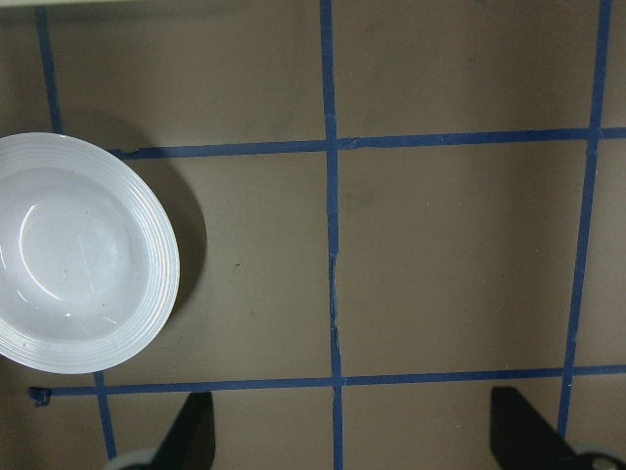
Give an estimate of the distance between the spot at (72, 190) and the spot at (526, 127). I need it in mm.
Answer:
Around 411 millimetres, point to point.
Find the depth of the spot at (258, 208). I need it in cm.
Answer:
The camera is 42.3 centimetres from the spot at (258, 208).
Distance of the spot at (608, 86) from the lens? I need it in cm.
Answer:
39.8 centimetres.
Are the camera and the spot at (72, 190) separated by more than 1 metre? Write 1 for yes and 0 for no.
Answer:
0
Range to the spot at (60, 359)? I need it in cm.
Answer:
Depth: 42.5 centimetres.
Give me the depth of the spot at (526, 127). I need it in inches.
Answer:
The spot at (526, 127) sits about 16.0 inches away.
